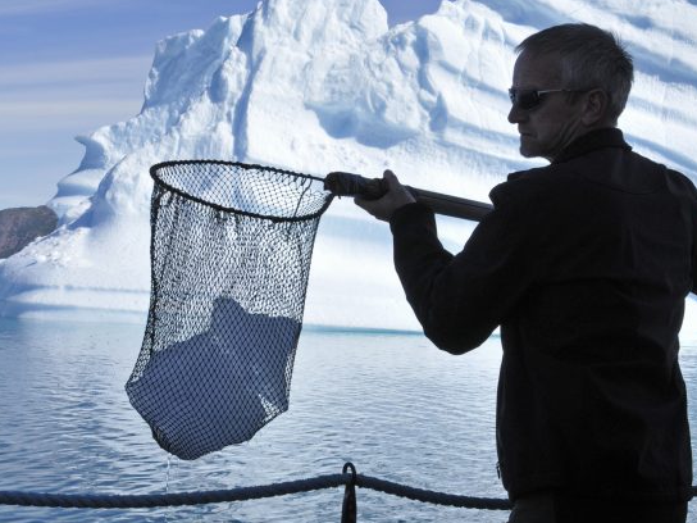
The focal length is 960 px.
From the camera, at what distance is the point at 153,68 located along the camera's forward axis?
1512 inches

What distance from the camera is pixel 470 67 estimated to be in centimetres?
2661

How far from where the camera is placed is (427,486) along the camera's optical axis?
1062cm

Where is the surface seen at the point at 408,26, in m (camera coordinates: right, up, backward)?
(1.65, 6.52, -26.79)

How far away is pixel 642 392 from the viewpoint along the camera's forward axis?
3.63 ft

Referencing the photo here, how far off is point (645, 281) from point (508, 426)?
0.23 m

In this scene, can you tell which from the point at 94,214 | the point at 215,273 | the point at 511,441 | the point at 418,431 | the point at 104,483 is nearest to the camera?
the point at 511,441

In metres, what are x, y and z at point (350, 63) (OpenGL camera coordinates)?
(0.05, 5.44, -26.53)

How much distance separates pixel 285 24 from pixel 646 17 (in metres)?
10.7

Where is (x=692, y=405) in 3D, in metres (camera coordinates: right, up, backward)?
(5.65, -2.37, -15.89)

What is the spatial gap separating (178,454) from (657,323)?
38.3 inches

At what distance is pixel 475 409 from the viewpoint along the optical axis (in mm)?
15179

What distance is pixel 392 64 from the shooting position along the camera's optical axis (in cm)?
2603

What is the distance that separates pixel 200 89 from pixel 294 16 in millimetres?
7361

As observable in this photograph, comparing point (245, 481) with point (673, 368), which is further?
point (245, 481)

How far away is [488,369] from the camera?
70.2ft

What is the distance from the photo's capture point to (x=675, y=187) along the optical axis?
120 cm

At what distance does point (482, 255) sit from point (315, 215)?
0.71 m

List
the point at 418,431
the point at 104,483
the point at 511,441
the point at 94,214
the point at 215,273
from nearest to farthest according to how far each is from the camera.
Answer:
the point at 511,441, the point at 215,273, the point at 104,483, the point at 418,431, the point at 94,214

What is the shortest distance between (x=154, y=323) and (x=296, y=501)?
871cm

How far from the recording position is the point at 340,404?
49.3 feet

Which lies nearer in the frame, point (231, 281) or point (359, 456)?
point (231, 281)

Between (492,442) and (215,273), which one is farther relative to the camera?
(492,442)
